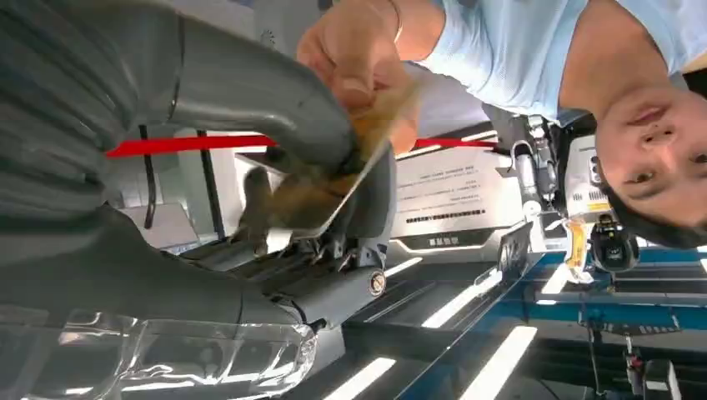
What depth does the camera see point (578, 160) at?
1.41 m

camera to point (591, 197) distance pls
1.40 m

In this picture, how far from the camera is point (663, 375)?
1.29 m

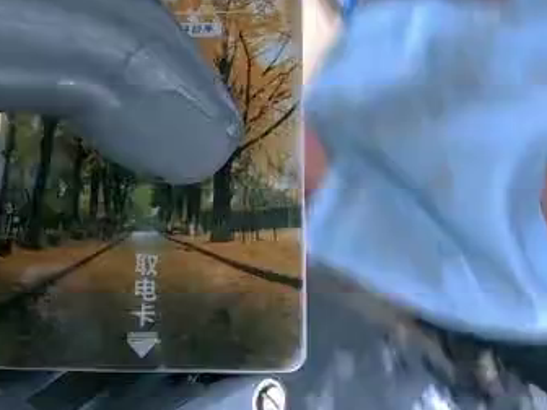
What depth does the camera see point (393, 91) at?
0.87 m

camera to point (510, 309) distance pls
0.80 m

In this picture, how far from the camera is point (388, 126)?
0.86 m

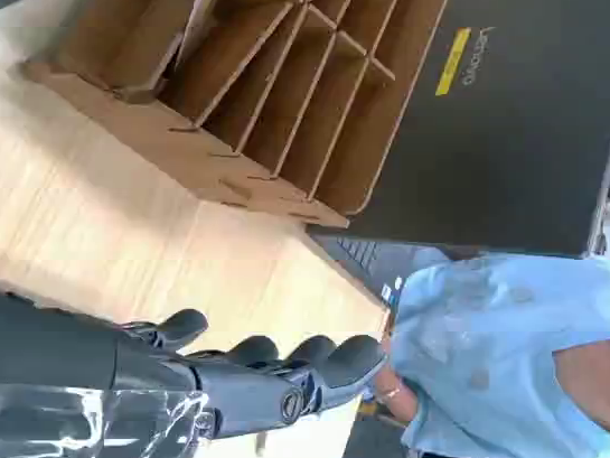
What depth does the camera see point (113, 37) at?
0.26 m

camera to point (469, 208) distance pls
0.35 m

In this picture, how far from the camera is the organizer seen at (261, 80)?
0.26 m

